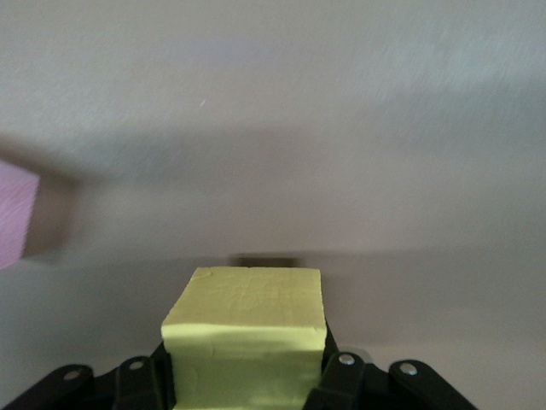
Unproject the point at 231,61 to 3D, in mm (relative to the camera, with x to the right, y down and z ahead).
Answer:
(-22, -73, 166)

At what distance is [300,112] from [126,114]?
0.09m

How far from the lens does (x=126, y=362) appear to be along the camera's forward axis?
113 mm

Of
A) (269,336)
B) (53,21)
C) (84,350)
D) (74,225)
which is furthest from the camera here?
(84,350)

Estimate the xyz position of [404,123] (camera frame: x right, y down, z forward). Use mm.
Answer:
(66, -42, 168)

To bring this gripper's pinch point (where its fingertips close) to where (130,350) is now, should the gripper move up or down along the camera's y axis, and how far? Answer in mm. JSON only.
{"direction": "down", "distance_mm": 37}

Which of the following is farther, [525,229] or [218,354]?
[525,229]

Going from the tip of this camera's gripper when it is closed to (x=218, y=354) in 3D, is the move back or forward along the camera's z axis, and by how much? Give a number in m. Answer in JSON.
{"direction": "back", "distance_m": 0.048}

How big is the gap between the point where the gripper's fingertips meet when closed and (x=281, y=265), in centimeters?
4.2

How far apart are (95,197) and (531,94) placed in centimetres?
23.8

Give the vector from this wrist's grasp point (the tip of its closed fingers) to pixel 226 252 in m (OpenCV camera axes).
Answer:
(-0.018, -0.033, 0.031)

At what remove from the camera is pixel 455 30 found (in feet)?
0.51

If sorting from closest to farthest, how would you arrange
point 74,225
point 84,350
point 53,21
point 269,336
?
1. point 269,336
2. point 53,21
3. point 74,225
4. point 84,350

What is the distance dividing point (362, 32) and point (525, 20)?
0.07m

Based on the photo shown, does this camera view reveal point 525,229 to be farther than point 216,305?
Yes

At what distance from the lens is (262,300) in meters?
0.13

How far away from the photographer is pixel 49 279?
0.691 feet

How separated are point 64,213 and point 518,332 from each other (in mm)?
279

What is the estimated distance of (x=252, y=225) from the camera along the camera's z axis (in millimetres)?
189

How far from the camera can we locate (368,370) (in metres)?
0.11

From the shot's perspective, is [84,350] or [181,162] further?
[84,350]

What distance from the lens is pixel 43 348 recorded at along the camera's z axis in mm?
225

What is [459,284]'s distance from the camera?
0.614 ft

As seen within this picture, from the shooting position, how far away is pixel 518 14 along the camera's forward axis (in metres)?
0.15

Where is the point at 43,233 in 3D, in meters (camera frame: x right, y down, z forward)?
(-0.143, 0.017, 0.203)

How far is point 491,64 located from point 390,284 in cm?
12.4

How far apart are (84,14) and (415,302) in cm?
23.8
